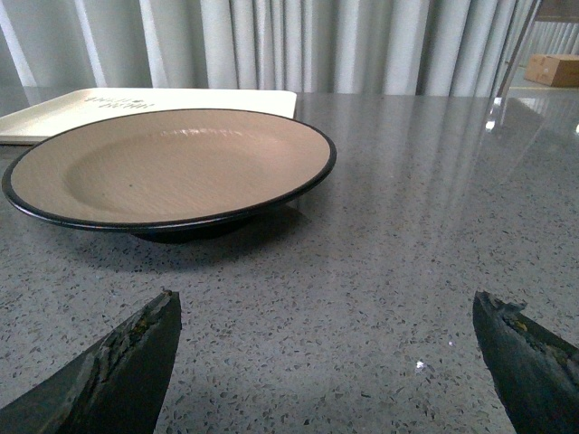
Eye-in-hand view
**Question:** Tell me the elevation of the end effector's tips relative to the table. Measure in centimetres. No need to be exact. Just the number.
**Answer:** 7

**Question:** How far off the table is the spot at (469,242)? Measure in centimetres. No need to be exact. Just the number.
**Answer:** 0

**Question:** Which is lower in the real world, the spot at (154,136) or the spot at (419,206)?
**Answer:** spot at (419,206)

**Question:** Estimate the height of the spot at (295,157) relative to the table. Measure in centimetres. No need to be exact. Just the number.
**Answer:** 4

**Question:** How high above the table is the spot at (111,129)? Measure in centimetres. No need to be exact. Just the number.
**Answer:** 5

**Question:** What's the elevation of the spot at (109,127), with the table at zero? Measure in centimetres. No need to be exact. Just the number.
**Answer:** 5

